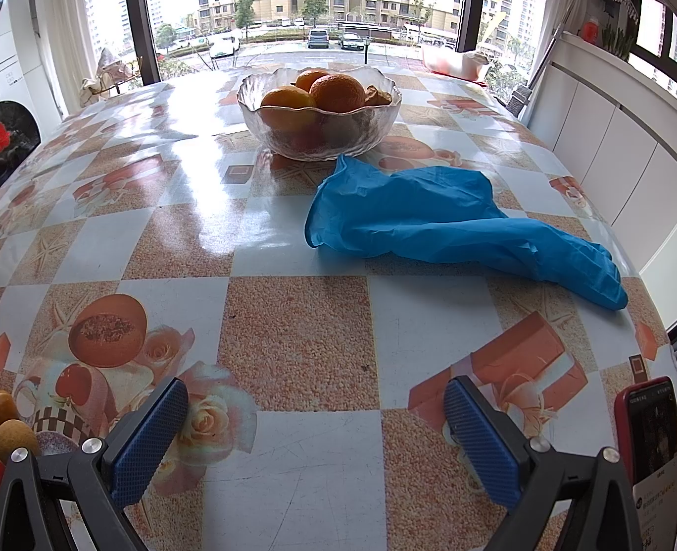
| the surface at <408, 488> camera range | 8.8 cm. |
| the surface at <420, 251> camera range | 14.2 cm. |
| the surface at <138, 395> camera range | 10.0 cm. |
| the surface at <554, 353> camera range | 12.4 cm. |
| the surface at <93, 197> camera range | 18.5 cm. |
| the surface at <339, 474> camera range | 9.1 cm. |
